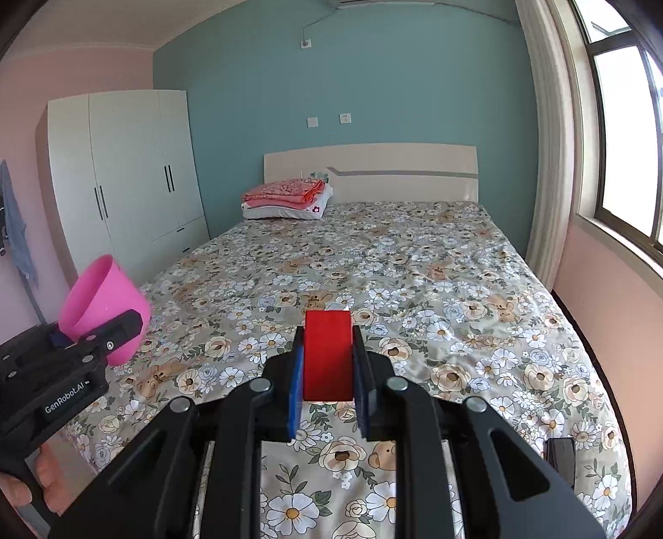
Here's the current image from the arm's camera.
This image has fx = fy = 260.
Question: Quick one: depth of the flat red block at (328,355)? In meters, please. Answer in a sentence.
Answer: The camera is separated from the flat red block at (328,355) by 0.098 m.

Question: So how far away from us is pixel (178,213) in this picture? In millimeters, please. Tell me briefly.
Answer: The distance between the lens and pixel (178,213) is 2258 mm.

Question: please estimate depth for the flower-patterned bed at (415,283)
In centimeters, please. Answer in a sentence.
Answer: The camera sees the flower-patterned bed at (415,283) at a depth of 89.3 cm.

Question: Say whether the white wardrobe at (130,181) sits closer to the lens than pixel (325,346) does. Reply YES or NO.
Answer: NO

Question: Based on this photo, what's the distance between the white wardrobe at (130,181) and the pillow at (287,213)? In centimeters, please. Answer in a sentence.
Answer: The distance separating the white wardrobe at (130,181) and the pillow at (287,213) is roughly 144.9 cm.

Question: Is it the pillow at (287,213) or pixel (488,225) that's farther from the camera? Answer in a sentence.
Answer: Between the pillow at (287,213) and pixel (488,225), the object deeper in the scene is the pillow at (287,213).

